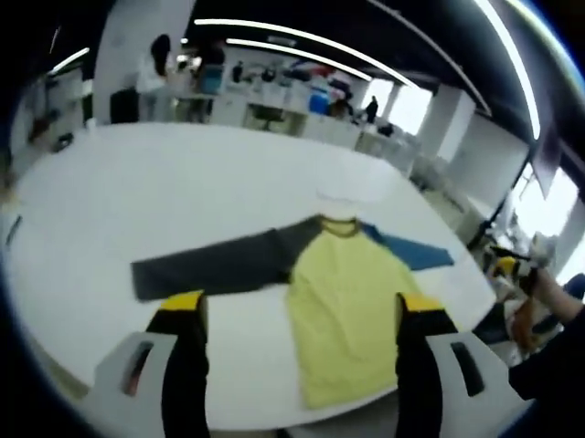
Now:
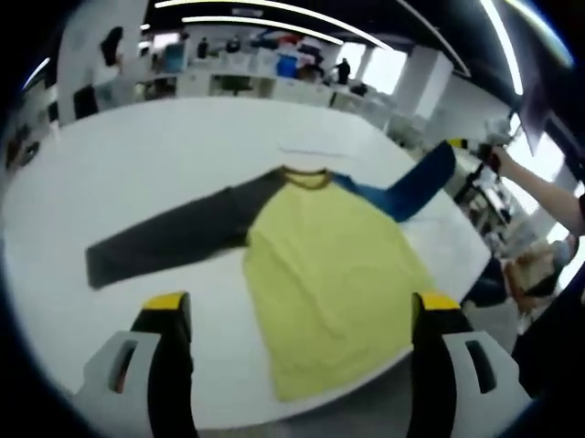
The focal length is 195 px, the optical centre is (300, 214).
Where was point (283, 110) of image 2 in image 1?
[317, 153]
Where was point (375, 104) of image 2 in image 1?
[400, 145]
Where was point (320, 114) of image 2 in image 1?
[349, 158]
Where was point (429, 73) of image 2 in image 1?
[452, 113]
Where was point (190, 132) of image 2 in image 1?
[234, 167]
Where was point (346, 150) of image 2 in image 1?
[373, 198]
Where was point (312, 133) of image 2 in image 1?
[343, 180]
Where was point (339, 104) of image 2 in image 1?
[366, 144]
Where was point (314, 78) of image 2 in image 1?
[344, 114]
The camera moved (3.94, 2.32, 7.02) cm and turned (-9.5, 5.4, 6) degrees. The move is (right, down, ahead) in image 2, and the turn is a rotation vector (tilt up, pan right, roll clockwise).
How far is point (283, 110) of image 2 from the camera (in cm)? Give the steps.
Match in image 1: (317, 153)
Lens distortion: too large to triangulate
Depth ≈ 83.2 cm
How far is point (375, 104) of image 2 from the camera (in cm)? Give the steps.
Match in image 1: (400, 145)
Lens distortion: too large to triangulate
Depth ≈ 219.6 cm
